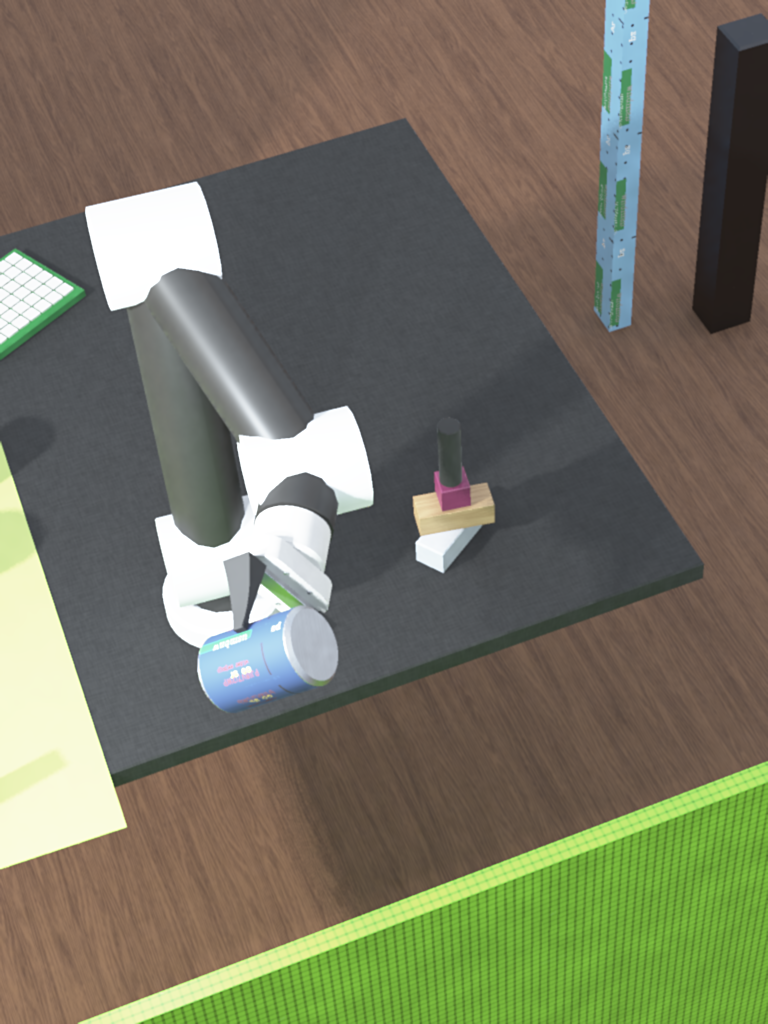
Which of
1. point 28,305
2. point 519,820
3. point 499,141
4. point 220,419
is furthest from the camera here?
point 499,141

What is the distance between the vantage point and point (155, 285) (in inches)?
74.94

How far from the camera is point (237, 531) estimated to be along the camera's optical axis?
2.11 m

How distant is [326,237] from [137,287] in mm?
749

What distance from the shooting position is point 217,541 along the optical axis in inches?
82.67

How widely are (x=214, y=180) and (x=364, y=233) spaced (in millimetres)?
235

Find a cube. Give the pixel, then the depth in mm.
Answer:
(453,494), 2195 mm

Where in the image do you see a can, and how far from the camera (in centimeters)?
[268,660], 176.7 centimeters

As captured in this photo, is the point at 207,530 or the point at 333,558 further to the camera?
the point at 333,558

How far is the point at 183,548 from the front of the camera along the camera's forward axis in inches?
82.71

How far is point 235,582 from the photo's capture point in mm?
1816

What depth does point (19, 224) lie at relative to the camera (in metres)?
3.99

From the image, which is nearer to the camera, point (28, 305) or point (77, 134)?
point (28, 305)

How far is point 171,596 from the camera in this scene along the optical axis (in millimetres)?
2191

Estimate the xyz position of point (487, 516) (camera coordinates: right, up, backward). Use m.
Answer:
(0.115, -0.005, -2.230)

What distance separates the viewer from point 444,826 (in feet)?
9.93

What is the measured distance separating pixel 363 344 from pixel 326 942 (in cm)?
89.9

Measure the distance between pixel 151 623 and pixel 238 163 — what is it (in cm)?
204.5

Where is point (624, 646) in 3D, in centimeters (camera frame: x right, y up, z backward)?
(38.6, -21.6, -323.2)
